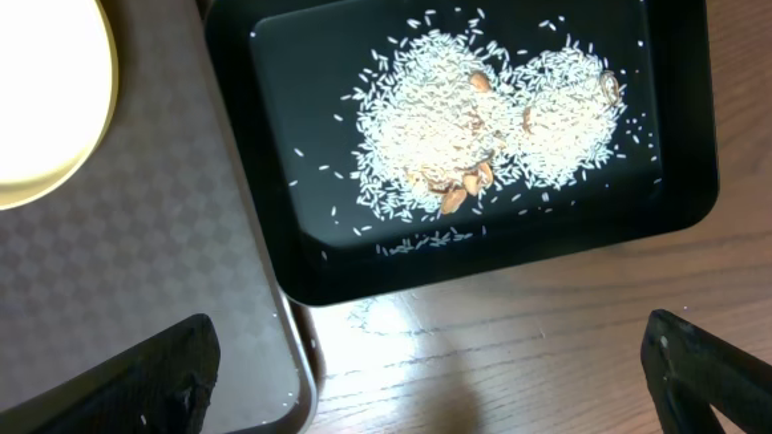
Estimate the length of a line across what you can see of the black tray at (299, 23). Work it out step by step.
Physical size ~ 27.9 cm
Edges: (241, 153), (707, 53)
Apparent size = sqrt((707 - 241)**2 + (153 - 53)**2) = 477 px
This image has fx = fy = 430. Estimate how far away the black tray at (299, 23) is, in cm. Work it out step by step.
Depth = focal length * physical size / apparent size = 430 * 27.9 / 477 = 25.2 cm
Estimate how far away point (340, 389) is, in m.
0.319
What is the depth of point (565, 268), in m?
0.307
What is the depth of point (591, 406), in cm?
33.0
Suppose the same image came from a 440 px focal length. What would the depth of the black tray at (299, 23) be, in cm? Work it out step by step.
Depth = focal length * physical size / apparent size = 440 * 27.9 / 477 = 25.7 cm
